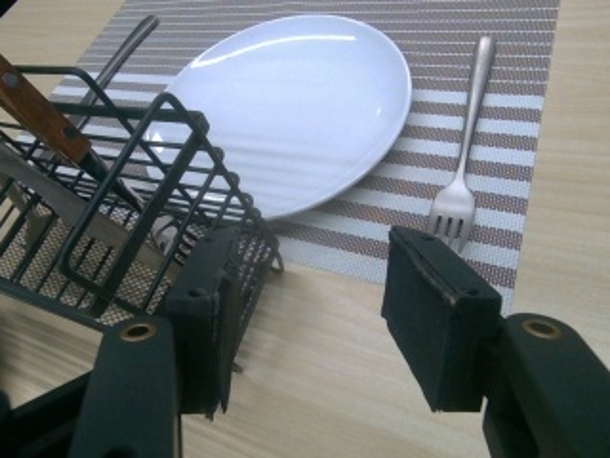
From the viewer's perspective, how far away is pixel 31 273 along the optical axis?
11.65 inches

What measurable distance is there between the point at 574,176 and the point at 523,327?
213mm

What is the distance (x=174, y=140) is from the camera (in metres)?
0.32

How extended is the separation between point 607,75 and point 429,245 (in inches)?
10.32

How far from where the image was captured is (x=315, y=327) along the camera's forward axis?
0.759 feet

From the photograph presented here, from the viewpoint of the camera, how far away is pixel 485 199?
248 millimetres

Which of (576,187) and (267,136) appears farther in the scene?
(267,136)

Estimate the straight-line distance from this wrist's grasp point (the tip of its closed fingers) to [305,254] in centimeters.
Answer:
14.2

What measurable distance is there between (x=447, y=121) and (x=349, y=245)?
4.33 inches

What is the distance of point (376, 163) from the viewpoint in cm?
25.3

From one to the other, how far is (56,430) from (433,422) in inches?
7.04

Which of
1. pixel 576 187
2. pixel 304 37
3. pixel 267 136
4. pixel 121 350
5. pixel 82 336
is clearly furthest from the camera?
pixel 304 37

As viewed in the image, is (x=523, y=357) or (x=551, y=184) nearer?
(x=523, y=357)

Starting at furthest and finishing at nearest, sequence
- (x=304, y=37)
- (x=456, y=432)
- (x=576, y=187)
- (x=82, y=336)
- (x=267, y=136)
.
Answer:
(x=304, y=37)
(x=267, y=136)
(x=82, y=336)
(x=576, y=187)
(x=456, y=432)

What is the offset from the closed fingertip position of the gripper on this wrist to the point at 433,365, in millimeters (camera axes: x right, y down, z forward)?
(23, 19, -34)

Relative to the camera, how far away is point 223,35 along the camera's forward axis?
1.291 ft

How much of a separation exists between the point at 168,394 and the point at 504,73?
31.0 centimetres

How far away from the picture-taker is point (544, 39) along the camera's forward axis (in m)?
0.30

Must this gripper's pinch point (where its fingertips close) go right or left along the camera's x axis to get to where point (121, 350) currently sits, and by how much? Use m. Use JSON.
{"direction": "left", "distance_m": 0.030}

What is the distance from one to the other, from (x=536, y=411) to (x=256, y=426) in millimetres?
183

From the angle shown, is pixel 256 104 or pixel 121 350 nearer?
pixel 121 350

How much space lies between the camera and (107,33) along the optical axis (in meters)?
0.45

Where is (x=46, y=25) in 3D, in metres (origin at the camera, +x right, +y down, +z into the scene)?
(-0.328, -0.258, 0.500)

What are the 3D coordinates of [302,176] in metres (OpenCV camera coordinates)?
(-0.002, -0.035, 0.278)

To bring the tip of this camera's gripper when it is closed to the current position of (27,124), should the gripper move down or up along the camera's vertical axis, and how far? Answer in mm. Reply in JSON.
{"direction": "up", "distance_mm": 48}

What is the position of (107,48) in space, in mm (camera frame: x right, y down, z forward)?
(-214, -196, 433)

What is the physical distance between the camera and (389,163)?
27.5cm
